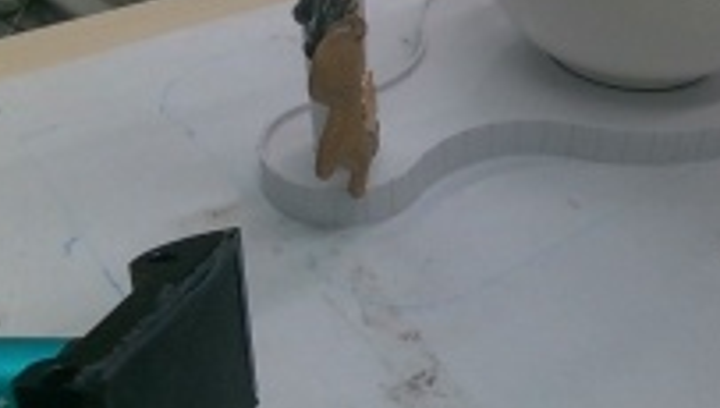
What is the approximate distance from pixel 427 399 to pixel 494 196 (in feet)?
0.300

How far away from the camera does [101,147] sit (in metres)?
0.305

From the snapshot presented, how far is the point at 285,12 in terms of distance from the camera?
0.387 meters

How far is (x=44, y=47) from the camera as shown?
0.377m

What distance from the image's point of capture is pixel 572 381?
21.0cm

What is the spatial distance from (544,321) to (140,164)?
6.22 inches

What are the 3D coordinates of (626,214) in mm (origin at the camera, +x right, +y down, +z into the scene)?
(95, 4, 264)

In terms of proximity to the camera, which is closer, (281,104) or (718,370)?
(718,370)

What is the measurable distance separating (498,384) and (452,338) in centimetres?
2.1

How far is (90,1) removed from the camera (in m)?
1.636

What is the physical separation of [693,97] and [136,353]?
0.277m

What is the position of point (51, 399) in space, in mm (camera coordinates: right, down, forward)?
(-25, 16, 67)

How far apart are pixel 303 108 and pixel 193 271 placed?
0.213m

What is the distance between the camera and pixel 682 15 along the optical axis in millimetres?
251

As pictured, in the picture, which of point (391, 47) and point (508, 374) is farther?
point (391, 47)

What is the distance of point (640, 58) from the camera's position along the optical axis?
0.888 feet

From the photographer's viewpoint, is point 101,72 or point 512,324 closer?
point 512,324

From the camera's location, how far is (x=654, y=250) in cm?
25.0

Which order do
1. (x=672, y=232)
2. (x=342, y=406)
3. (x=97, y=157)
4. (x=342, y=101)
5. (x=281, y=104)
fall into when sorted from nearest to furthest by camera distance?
(x=342, y=406)
(x=342, y=101)
(x=672, y=232)
(x=97, y=157)
(x=281, y=104)

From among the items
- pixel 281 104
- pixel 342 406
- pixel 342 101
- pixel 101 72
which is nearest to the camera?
pixel 342 406

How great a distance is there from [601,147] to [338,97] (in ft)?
0.369

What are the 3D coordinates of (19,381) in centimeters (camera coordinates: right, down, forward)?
(-2.9, 1.6, 7.0)

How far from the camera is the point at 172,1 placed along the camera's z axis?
0.414m
